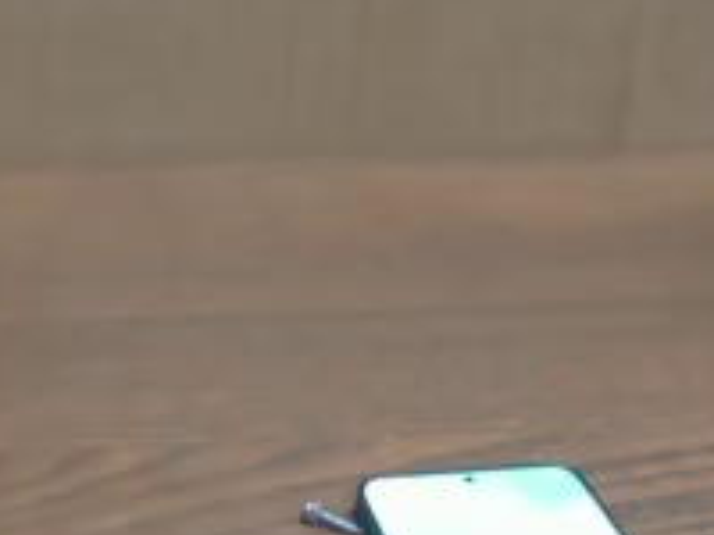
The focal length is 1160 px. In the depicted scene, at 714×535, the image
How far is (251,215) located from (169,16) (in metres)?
0.113

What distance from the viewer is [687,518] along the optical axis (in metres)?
0.393

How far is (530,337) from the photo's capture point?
48.8 centimetres

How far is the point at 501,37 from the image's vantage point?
24.95 inches

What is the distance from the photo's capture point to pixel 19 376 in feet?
1.392

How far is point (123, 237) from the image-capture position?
534 mm

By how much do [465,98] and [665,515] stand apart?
0.305m

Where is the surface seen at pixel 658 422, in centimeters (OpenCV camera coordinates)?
(10.5, 5.6, 44.2)

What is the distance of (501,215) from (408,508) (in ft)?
0.817

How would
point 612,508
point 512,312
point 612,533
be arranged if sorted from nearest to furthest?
point 612,533 → point 612,508 → point 512,312

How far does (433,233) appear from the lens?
0.565 m

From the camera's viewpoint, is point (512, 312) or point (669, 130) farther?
point (669, 130)

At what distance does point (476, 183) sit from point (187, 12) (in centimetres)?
17.2

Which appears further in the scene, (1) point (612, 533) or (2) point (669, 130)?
(2) point (669, 130)

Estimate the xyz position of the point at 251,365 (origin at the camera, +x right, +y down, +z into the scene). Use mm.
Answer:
(-42, 38, 448)

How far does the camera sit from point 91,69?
0.587m

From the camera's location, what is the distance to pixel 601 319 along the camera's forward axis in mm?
505

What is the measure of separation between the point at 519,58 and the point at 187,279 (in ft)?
0.782

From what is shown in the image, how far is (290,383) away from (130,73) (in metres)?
0.230

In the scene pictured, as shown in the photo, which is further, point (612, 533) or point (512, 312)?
point (512, 312)

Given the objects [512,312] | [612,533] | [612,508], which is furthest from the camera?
[512,312]

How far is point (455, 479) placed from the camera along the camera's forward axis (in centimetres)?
38.1

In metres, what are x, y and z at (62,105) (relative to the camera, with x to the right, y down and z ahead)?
(-0.153, -0.085, 0.592)
